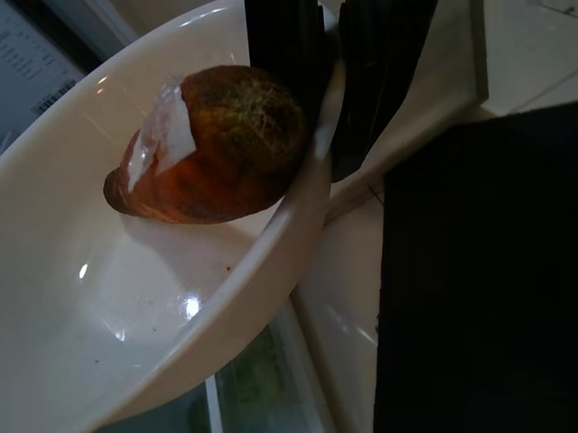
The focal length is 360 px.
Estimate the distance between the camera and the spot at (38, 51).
0.41 m
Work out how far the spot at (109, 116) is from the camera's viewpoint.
0.16 m
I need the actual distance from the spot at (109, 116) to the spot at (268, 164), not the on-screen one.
0.13 m
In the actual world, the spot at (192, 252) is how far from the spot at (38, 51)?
0.43 m
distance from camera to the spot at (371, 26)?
0.07 m
